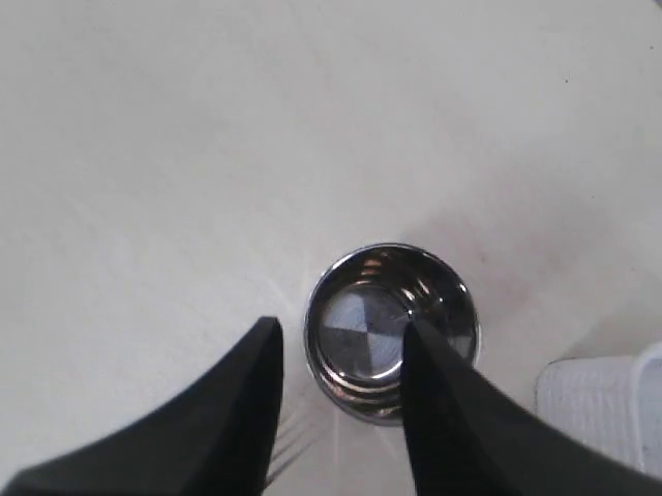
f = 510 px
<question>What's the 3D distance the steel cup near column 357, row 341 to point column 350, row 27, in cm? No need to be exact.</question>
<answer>18</answer>
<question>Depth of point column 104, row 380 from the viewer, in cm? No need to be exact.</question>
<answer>25</answer>
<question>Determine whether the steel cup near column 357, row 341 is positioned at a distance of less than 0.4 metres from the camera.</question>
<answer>yep</answer>
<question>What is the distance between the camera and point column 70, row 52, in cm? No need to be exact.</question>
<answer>28</answer>
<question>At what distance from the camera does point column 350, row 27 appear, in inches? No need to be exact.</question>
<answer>12</answer>
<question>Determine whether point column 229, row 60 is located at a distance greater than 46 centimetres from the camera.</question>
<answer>nope</answer>
